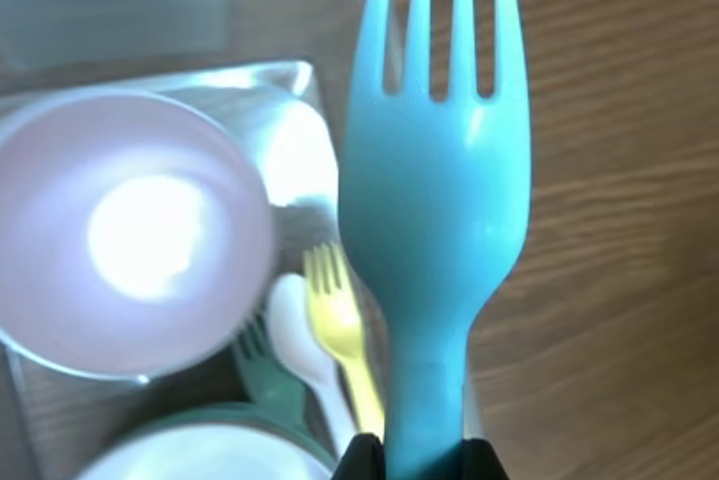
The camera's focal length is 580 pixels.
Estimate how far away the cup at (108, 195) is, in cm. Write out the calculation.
Physical span ≈ 7.4 cm
Endpoints: (108, 89), (108, 378)
Apparent span = 378 − 89 = 289 px
Distance = focal length × physical span ÷ apparent span = 580 × 7.4 ÷ 289 = 14.9 cm
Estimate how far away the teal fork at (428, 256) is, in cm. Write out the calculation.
Physical span ≈ 2.7 cm
Endpoints: (349, 256), (516, 256)
Apparent span = 516 − 349 = 167 px
Distance = focal length × physical span ÷ apparent span = 580 × 2.7 ÷ 167 = 9.4 cm
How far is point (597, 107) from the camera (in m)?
0.333
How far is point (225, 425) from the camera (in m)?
0.209
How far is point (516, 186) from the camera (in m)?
0.091
